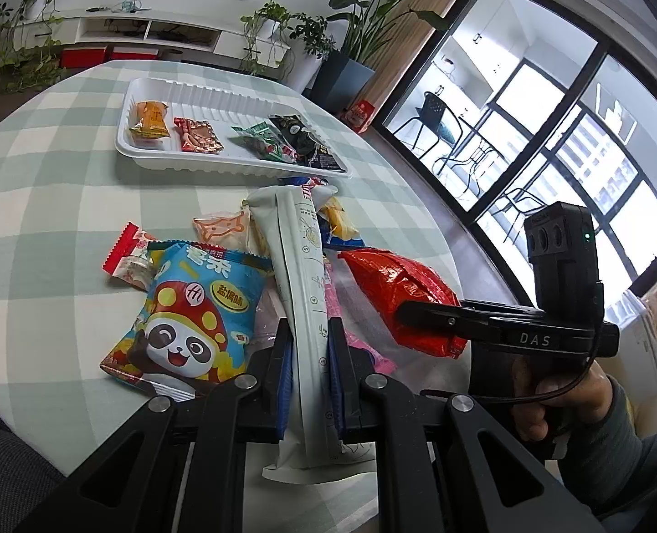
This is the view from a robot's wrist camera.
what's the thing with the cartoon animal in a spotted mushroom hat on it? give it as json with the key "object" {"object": "snack packet"}
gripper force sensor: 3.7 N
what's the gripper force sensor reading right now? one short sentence the gripper force sensor reads 3.7 N.
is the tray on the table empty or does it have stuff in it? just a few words has a few packets in it
What is the depth value of the blue panda packet at <190, 323>? Measure in millimeters. A rough figure will do. 127 millimetres
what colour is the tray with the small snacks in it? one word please white
